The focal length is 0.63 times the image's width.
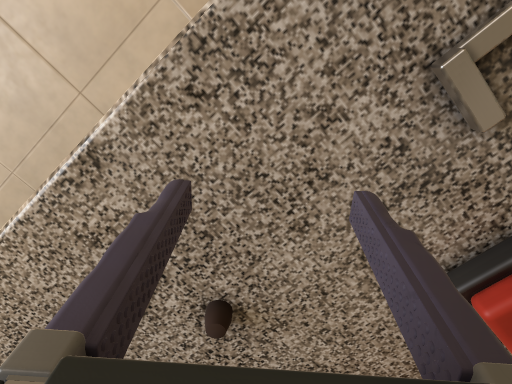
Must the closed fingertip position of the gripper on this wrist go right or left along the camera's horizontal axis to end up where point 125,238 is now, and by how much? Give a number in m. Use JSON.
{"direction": "left", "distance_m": 0.052}

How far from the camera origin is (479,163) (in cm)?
27.3

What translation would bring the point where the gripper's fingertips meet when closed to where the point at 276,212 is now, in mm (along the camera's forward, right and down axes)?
(130, 11, 14)

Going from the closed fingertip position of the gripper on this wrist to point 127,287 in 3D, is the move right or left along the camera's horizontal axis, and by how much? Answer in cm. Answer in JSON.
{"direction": "left", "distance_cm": 4.4}

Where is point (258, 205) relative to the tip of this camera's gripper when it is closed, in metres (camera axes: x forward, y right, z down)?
(0.128, -0.006, 0.008)

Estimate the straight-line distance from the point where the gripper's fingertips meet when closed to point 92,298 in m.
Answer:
0.10

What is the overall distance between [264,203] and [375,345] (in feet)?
0.69

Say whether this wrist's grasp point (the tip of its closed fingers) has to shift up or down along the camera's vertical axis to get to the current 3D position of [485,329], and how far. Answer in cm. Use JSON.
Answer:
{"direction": "down", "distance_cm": 3.1}

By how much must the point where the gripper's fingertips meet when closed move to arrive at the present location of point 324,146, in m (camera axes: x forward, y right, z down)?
(0.104, 0.049, -0.042)

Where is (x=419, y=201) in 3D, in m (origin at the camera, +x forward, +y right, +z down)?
(0.289, 0.143, 0.008)

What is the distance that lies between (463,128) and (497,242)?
0.12 m

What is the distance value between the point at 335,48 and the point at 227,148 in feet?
0.37

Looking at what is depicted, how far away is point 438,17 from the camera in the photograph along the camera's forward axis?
9.10 inches

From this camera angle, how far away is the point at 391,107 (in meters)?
0.26

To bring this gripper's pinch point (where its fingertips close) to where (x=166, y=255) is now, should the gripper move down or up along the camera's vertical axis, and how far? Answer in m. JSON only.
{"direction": "down", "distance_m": 0.020}

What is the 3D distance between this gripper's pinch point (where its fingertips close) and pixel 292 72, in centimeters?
12.6

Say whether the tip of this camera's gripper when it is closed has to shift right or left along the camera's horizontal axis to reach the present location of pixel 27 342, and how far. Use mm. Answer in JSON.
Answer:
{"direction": "left", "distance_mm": 56}

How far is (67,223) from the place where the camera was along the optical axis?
0.31 metres

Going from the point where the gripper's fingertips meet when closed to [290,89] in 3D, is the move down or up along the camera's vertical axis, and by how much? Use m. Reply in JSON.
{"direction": "up", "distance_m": 0.083}

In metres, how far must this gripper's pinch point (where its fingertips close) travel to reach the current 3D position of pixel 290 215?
0.13
